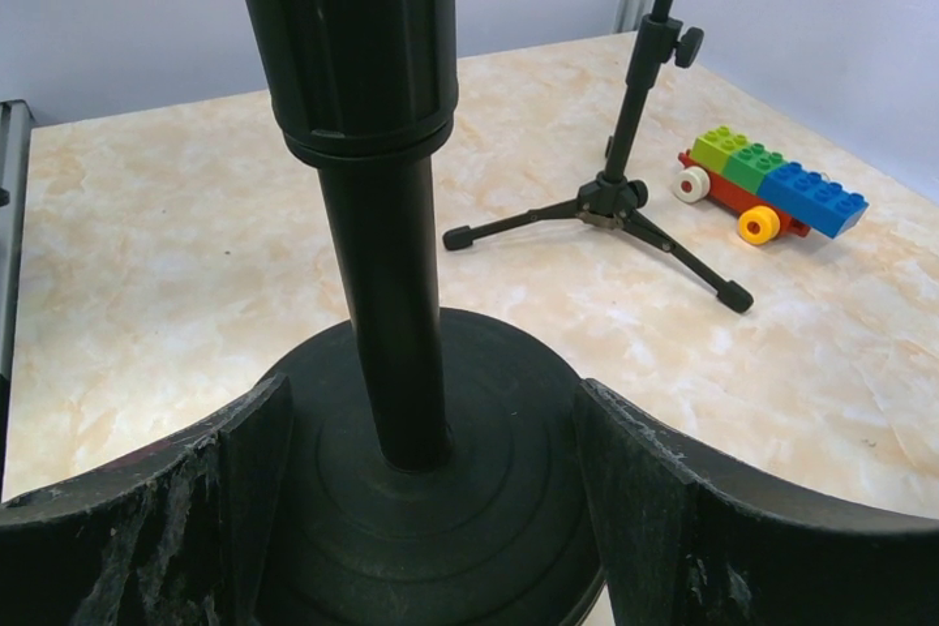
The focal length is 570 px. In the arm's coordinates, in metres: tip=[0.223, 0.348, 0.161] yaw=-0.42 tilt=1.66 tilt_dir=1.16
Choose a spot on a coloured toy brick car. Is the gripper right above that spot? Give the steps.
Coloured toy brick car: pixel (783, 198)
Spot straight below the gripper: (432, 394)
Offset right in the picture ≈ 0.259 m
Offset up in the picture ≈ 0.266 m
Picture right, in the arm's axes = (cos(yaw), sin(yaw)) = (cos(-0.42), sin(-0.42)) = (0.913, -0.408)
Picture up, in the arm's axes = (-sin(yaw), cos(yaw)) = (0.408, 0.913)
Move = offset right * picture right + offset up * picture up = 0.259 * (0.913, -0.408) + 0.266 * (0.408, 0.913) = (0.345, 0.137) m
Target = tip + move = (0.223, 0.348) + (0.345, 0.137) = (0.568, 0.485) m
Length of the move = sqrt(0.345^2 + 0.137^2) = 0.371 m
Lined up (within 0.02 m)? 0.371 >= 0.02, so no
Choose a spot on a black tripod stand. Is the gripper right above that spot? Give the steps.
Black tripod stand: pixel (611, 201)
Spot straight below the gripper: (432, 394)
Offset right in the picture ≈ 0.130 m
Offset up in the picture ≈ 0.262 m
Picture right, in the arm's axes = (cos(yaw), sin(yaw)) = (cos(-0.42), sin(-0.42)) = (0.913, -0.408)
Picture up, in the arm's axes = (-sin(yaw), cos(yaw)) = (0.408, 0.913)
Move = offset right * picture right + offset up * picture up = 0.130 * (0.913, -0.408) + 0.262 * (0.408, 0.913) = (0.226, 0.186) m
Target = tip + move = (0.223, 0.348) + (0.226, 0.186) = (0.449, 0.534) m
Length of the move = sqrt(0.226^2 + 0.186^2) = 0.293 m
Lined up (within 0.02 m)? 0.293 >= 0.02, so no
